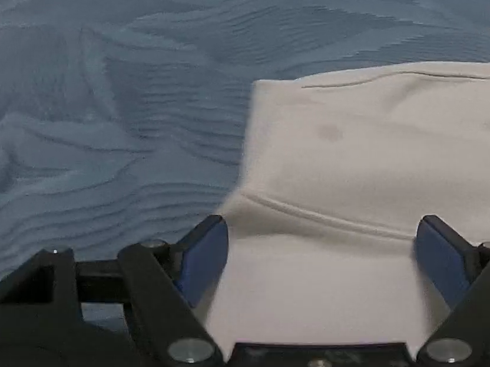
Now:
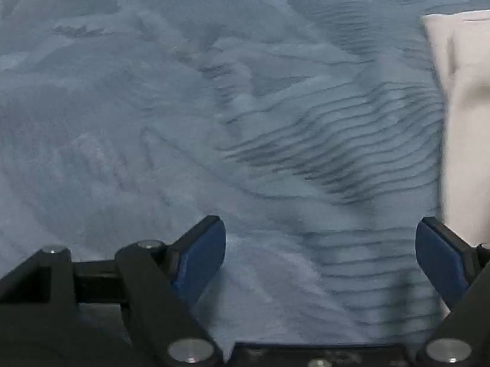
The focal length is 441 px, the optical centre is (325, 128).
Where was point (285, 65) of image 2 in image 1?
[63, 155]
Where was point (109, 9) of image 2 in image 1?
out of view
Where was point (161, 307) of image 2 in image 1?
on the gripper
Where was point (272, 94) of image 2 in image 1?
[26, 197]
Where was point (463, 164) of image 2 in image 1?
hidden
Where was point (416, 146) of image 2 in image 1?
hidden
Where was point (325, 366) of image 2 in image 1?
on the gripper
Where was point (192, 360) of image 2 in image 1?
on the gripper
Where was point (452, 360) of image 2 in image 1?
on the gripper
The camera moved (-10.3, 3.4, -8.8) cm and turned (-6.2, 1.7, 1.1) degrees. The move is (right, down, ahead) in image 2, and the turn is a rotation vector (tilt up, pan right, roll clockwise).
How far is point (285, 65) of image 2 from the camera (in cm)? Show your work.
Same point in image 1: (63, 155)
Lens distortion: too large to triangulate
Depth ≈ 26.2 cm
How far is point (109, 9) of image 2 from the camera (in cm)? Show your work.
Same point in image 1: out of view, so can't triangulate
Depth ≈ 29.6 cm
